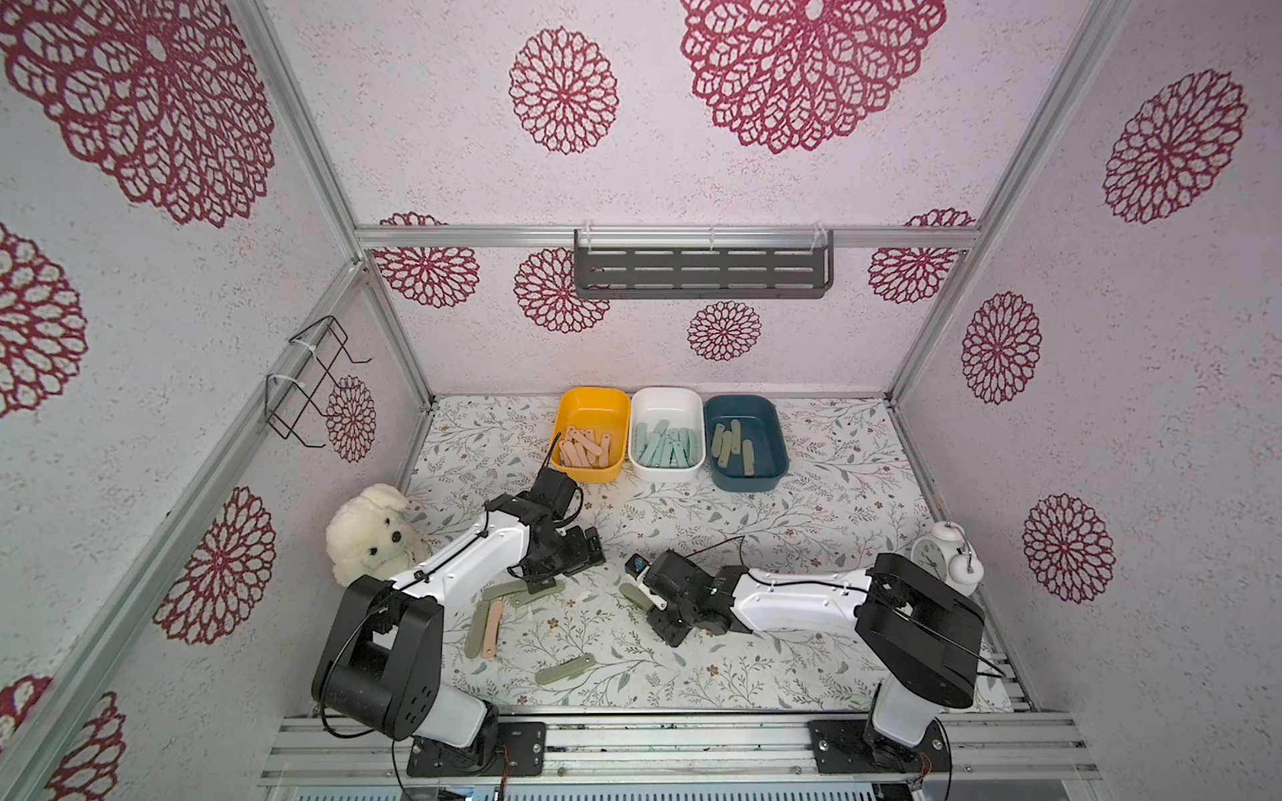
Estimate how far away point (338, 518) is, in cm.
77.6
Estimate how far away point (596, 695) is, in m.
0.808
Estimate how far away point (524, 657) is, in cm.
84.8
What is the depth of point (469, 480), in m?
1.080
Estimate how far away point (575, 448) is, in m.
1.092
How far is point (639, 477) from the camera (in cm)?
107.4
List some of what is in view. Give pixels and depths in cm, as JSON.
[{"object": "white plastic storage box", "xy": [682, 408], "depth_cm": 117.0}]
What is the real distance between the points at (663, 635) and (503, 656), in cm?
28.5
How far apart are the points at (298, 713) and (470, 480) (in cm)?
49.2
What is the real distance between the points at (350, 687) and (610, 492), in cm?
66.2
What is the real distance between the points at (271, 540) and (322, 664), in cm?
42.4
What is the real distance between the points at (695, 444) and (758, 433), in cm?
15.5
